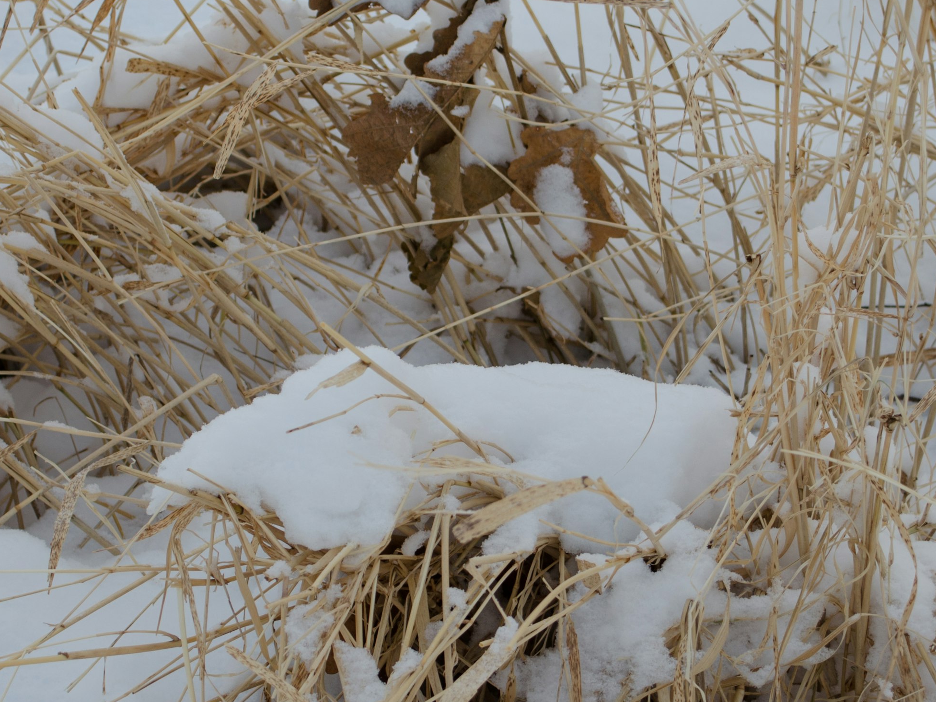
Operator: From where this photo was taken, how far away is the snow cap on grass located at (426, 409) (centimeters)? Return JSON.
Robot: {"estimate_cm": 84}
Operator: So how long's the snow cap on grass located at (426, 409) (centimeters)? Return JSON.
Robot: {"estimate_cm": 33}
